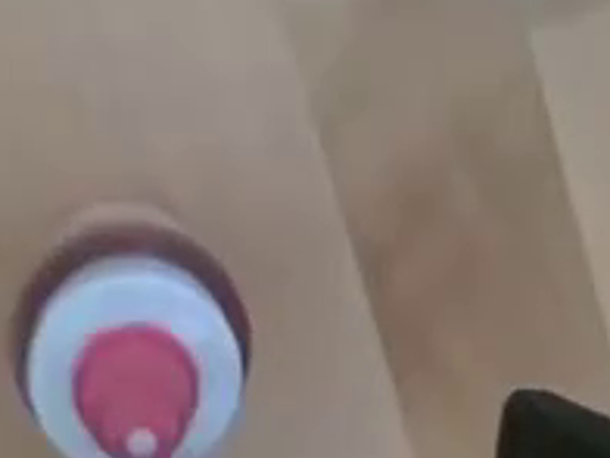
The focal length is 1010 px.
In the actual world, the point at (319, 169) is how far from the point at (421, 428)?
Straight-line distance, the point at (319, 169) to the point at (421, 428): 0.062 metres.
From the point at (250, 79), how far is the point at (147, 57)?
The straight-line distance between the point at (250, 79) and the point at (147, 57) is 0.022 metres.
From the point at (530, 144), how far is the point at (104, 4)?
distance from the point at (530, 144) to the point at (104, 4) is roughly 0.095 metres
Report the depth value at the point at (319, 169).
The distance between the lens and the point at (319, 169) is 0.221 metres.
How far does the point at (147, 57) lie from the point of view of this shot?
Measured from the camera, the point at (147, 57) is 0.212 metres away.
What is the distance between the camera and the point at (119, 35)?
Relative to the camera, the point at (119, 35) sits at a depth of 0.210 metres.
